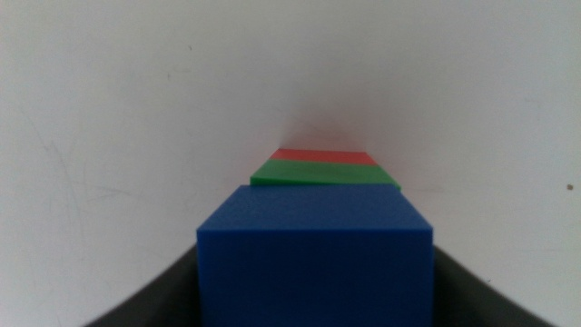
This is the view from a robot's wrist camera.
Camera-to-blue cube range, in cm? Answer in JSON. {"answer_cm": 10.0}
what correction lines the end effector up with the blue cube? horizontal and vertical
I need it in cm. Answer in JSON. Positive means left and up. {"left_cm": 0.1, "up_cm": 1.3}
